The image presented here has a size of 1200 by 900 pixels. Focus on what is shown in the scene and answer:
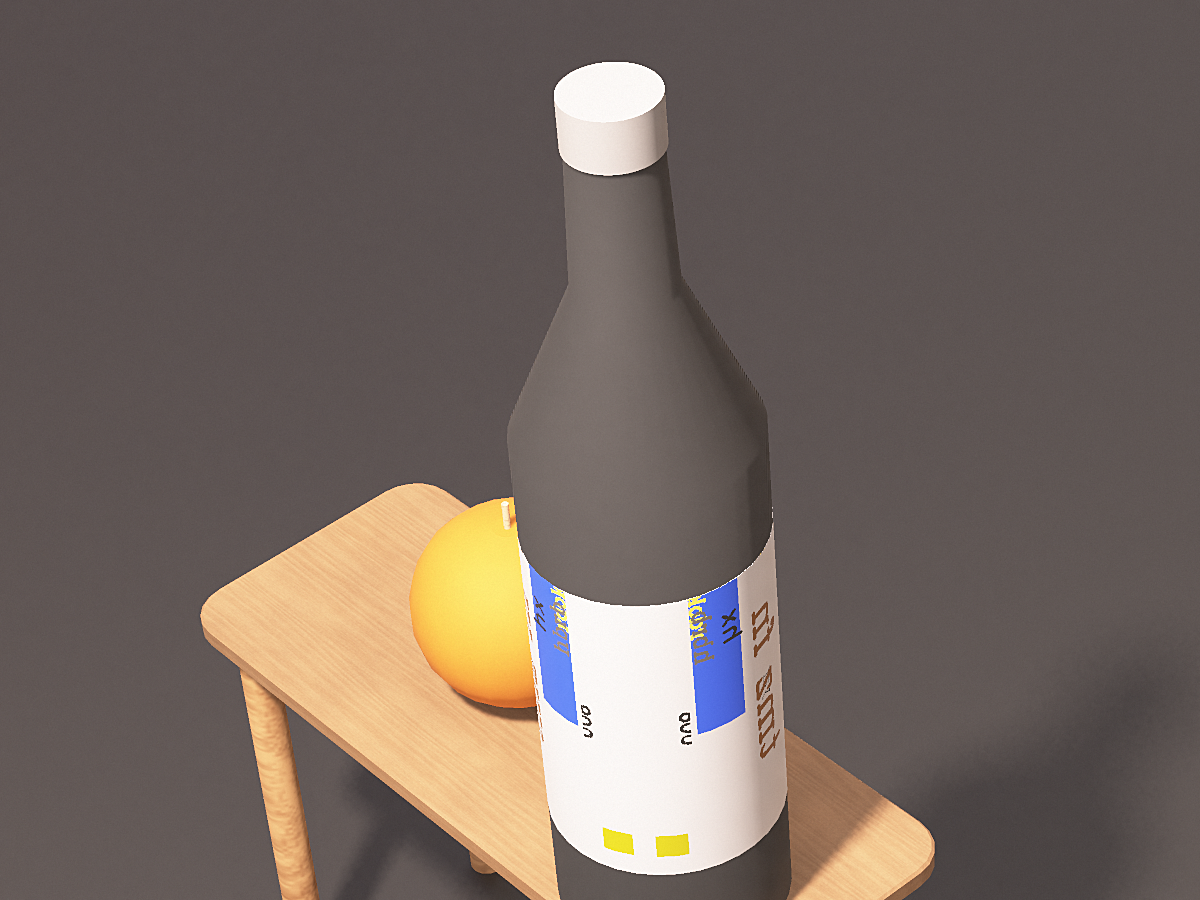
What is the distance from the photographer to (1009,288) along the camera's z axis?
64.80 inches

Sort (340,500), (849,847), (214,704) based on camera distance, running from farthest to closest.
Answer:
(340,500)
(214,704)
(849,847)

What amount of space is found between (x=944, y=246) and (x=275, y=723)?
564mm

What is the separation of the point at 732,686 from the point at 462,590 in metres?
0.151

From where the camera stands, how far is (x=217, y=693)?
1.459m

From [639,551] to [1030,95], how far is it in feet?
2.833

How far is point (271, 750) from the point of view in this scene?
1.241 meters

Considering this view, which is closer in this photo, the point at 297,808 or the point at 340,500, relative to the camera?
the point at 297,808

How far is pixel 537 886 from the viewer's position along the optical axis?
1105mm

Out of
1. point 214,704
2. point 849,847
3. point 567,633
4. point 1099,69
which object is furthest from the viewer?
point 1099,69

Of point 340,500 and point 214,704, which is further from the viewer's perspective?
point 340,500

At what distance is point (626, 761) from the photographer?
3.350 ft

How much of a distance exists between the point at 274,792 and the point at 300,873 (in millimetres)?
43

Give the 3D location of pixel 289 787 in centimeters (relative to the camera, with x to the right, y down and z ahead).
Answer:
(-11.4, 12.4, 125.5)

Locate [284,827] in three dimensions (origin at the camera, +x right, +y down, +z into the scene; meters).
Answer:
(-0.117, 0.140, 1.266)

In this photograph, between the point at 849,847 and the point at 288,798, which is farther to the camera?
the point at 288,798

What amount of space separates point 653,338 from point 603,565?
0.071 meters

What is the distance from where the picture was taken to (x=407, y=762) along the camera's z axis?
115.5cm

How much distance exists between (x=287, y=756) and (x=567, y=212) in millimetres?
373

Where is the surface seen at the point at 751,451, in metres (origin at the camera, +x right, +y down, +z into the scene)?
(0.043, 0.000, 0.972)

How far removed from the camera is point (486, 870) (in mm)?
1362

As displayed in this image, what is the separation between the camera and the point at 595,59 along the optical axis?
1836 millimetres

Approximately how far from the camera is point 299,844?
4.178 ft
